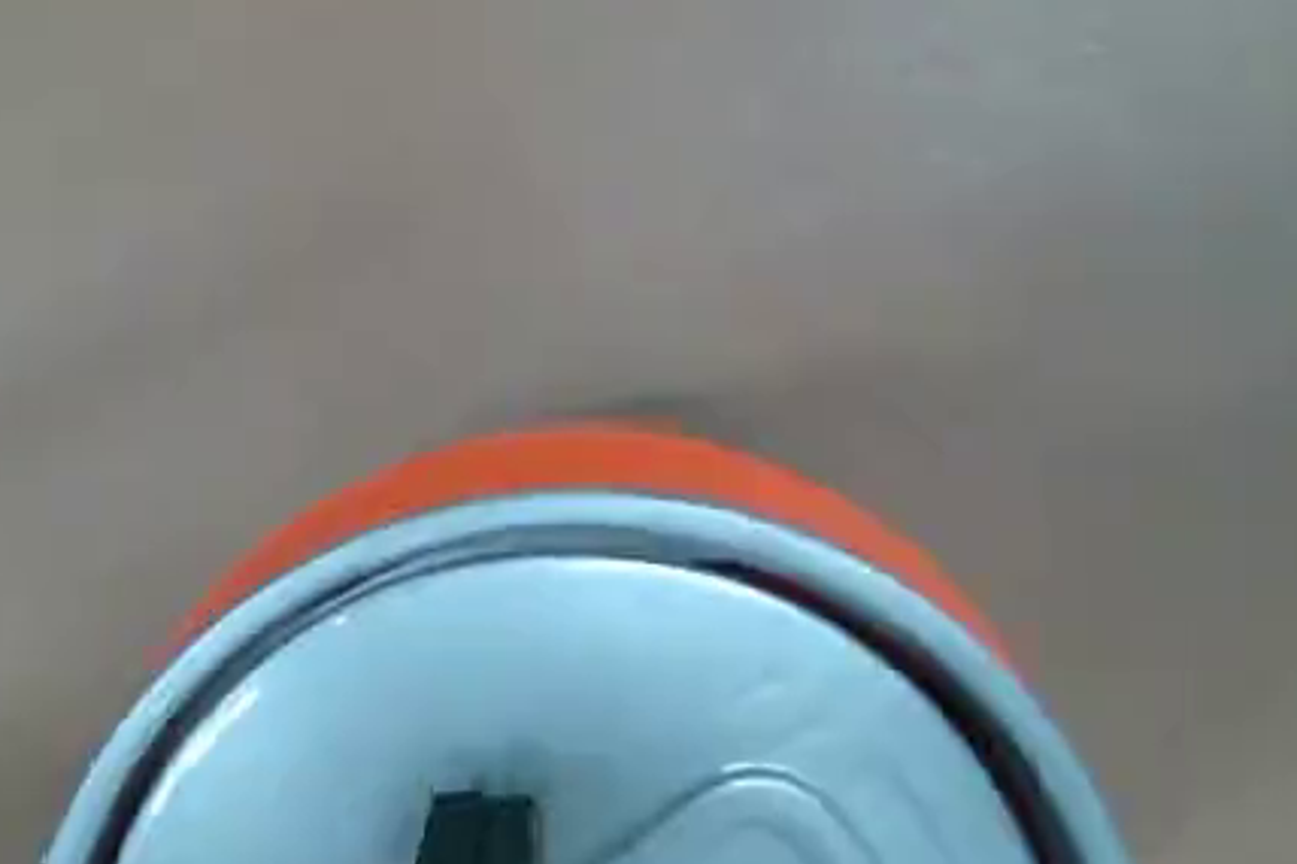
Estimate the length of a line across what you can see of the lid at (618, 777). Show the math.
Real size ≈ 12.5 cm
Opposite edges: (126, 729), (1043, 820)
Size in pixels = √((1043 - 126)² + (820 - 729)²) = 922 px
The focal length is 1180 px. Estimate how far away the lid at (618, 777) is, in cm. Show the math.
Depth = focal length · real size / size in pixels = 1180 · 12.5 / 922 = 16.0 cm
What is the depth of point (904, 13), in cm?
36.4
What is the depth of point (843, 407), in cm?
36.7
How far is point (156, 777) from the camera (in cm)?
16.4
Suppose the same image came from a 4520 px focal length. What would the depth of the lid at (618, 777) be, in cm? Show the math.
Depth = focal length · real size / size in pixels = 4520 · 12.5 / 922 = 61.3 cm
